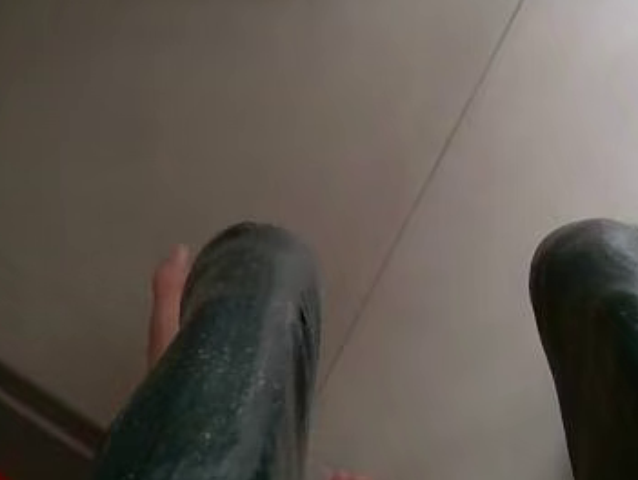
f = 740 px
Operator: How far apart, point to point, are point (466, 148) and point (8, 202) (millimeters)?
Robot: I get 528 millimetres.
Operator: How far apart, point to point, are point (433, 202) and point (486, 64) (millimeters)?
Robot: I get 136 millimetres.
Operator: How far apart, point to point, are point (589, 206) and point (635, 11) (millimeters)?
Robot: I get 176 millimetres.
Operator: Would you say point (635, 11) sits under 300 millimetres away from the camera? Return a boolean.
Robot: false
